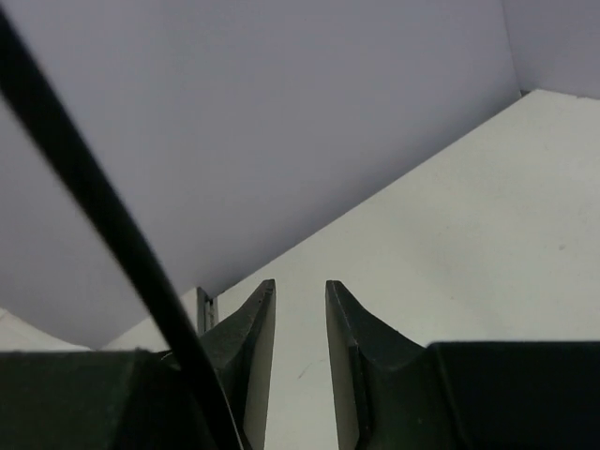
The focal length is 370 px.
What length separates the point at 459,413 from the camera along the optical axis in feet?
0.106

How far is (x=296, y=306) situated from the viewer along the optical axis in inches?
22.01

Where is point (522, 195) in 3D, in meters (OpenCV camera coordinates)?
(0.293, -0.043, 0.491)

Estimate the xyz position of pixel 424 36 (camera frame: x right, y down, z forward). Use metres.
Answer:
(0.199, -0.319, 0.609)

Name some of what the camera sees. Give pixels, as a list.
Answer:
- cable (94,206)

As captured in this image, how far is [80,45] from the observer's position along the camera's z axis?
1.643 ft

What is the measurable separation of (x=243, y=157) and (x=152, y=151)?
0.478 feet

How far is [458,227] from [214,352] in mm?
491

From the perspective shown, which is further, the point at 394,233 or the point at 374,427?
the point at 394,233

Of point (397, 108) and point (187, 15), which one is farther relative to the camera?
point (397, 108)

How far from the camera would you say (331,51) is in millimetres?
585

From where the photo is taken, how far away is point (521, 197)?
48.9cm

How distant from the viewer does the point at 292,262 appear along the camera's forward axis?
64.3 cm

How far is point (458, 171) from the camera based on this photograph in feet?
1.960

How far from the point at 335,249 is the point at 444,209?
18.2 cm

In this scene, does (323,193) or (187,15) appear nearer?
(187,15)

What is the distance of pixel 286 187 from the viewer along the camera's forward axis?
674 mm

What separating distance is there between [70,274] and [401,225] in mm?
584
